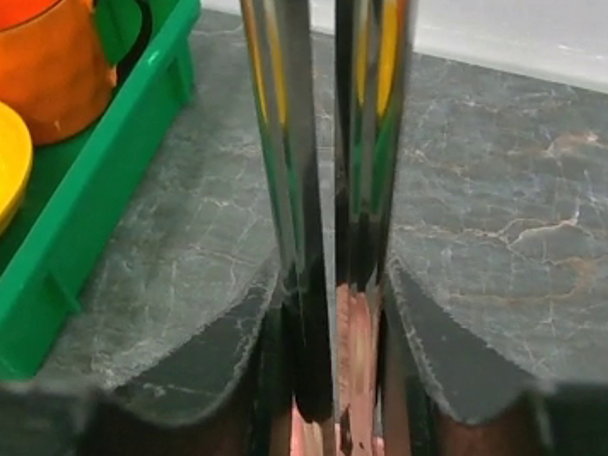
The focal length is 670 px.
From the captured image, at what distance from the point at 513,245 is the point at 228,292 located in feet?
0.474

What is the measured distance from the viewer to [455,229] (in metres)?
0.343

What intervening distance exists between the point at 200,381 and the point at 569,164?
32.8 cm

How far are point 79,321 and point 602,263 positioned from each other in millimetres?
255

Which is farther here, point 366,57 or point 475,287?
point 475,287

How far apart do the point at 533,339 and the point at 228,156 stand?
19.6cm

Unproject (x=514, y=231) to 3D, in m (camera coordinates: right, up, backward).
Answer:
(0.108, -0.002, -0.338)

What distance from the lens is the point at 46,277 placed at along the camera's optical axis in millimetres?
294

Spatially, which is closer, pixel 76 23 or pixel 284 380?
pixel 284 380

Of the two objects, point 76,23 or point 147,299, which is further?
point 76,23

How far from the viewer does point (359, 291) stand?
106mm

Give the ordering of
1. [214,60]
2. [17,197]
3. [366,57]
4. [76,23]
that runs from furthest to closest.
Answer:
[214,60] → [76,23] → [17,197] → [366,57]

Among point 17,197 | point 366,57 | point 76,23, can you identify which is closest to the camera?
point 366,57

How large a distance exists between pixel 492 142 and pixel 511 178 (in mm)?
29

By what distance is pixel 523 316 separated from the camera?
0.308 meters

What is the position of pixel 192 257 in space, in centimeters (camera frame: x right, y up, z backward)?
(-5.7, -1.4, -34.9)

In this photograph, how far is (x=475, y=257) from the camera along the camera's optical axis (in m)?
0.332

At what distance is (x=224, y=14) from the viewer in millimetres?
481

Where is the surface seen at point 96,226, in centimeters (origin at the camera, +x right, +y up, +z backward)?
(-10.1, 0.1, -33.5)

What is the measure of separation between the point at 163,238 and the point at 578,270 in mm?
211

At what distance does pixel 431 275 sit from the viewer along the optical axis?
0.327 m

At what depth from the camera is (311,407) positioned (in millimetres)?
120

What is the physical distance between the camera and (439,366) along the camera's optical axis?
0.085 meters
